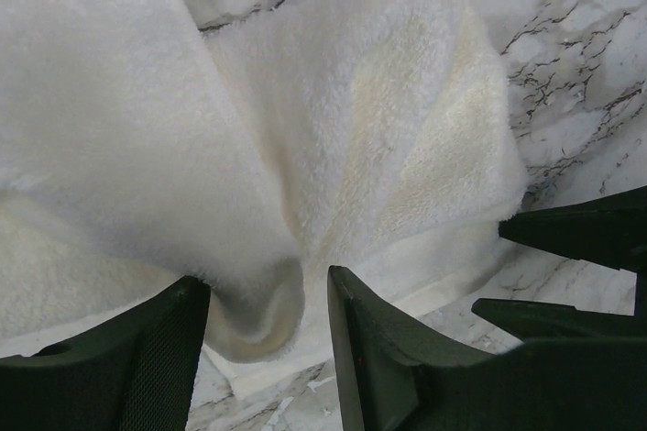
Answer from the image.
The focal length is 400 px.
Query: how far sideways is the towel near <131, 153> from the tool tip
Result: Close to 46 millimetres left.
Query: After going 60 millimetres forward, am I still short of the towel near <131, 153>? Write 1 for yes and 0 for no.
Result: 0
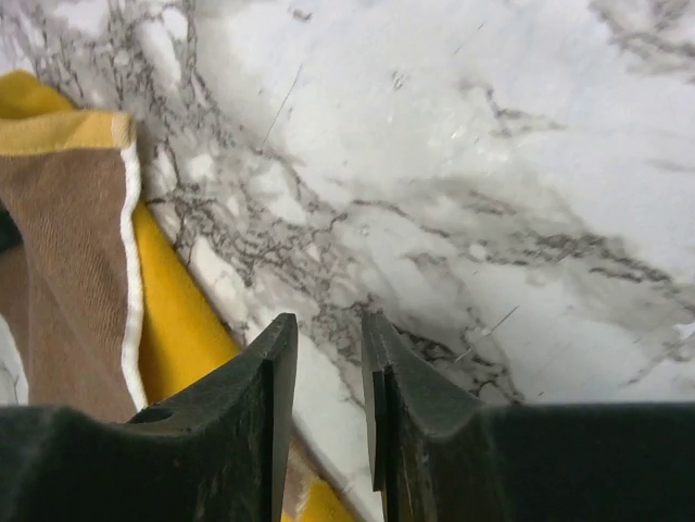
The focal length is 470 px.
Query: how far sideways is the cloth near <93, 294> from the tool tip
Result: Close to 108 millimetres left.
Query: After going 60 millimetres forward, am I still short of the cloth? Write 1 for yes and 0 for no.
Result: 0
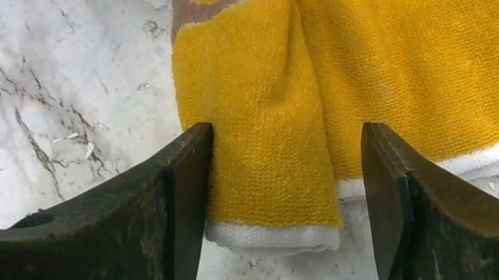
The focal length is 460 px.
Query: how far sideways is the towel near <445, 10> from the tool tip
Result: Close to 55 millimetres right.
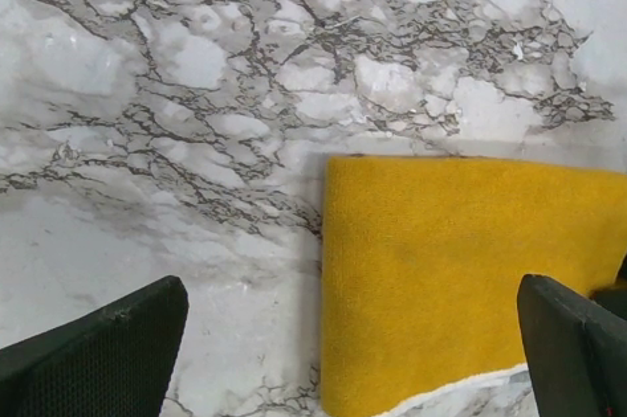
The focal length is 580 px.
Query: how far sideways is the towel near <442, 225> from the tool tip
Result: Close to 39 millimetres right.
